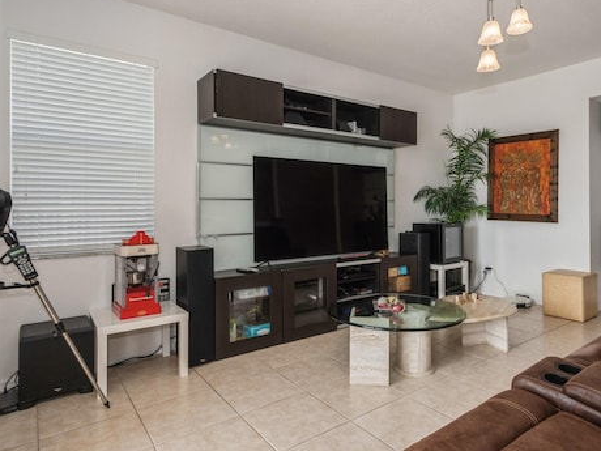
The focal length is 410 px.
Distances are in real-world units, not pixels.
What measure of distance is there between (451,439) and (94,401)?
88.0 inches

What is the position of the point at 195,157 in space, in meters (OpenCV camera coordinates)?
(-0.86, -0.57, 3.46)

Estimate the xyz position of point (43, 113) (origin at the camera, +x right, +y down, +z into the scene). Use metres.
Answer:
(-1.73, -0.76, 2.89)

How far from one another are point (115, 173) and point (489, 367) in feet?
10.1

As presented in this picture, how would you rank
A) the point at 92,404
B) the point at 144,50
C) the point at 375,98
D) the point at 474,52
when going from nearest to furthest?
the point at 92,404
the point at 144,50
the point at 474,52
the point at 375,98

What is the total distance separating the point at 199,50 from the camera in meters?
3.45

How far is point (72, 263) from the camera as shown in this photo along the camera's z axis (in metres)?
3.00

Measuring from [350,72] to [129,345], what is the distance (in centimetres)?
337

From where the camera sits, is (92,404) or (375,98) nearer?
(92,404)

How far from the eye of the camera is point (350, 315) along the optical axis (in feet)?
9.33

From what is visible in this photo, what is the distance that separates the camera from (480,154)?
16.7 ft

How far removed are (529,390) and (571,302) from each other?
3117mm

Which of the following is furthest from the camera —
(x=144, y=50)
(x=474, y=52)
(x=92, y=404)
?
(x=474, y=52)

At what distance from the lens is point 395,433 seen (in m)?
2.09

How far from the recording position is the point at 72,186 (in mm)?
3000

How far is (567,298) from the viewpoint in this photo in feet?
13.0

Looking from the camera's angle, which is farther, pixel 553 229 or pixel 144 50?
pixel 553 229

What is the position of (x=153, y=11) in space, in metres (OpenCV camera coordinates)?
(-1.13, -1.67, 3.25)

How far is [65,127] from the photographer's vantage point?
2970mm

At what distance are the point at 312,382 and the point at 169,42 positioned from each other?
280cm

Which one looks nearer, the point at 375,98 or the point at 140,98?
the point at 140,98

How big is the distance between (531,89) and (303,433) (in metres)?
4.49

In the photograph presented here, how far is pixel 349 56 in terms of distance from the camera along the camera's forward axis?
409 centimetres
